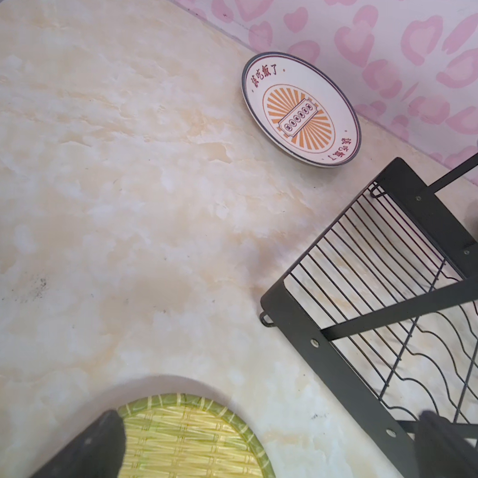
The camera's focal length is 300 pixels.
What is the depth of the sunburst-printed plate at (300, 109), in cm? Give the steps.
True size ≈ 19.9 cm
Edge pixels: (249, 60), (352, 157)
Size in the image = √((352 - 249)² + (157 - 60)²) = 141 px
Distance = focal length × true size / size in the image = 300 × 19.9 / 141 = 42.3 cm
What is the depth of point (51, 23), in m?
0.345
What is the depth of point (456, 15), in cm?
43.8
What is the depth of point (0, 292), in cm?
23.1
